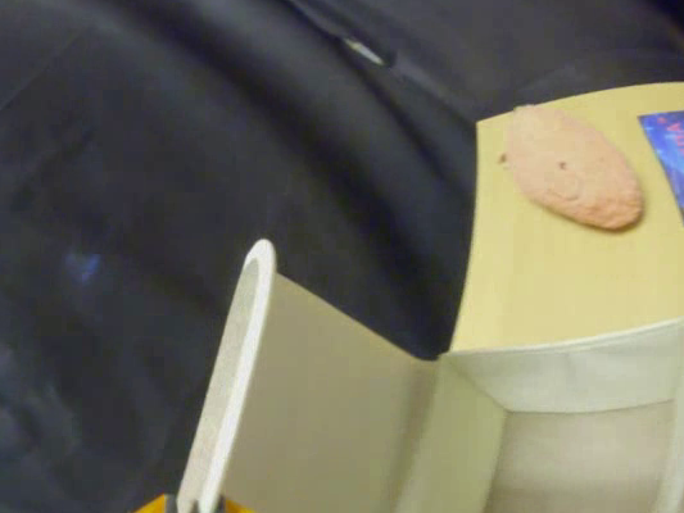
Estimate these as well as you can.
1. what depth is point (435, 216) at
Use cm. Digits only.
79.6
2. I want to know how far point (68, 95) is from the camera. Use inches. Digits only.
17.6
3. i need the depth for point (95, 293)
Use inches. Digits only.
17.4
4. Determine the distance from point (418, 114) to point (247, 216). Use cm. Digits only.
47.2
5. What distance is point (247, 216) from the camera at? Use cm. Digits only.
57.8
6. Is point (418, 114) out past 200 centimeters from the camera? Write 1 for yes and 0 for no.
0
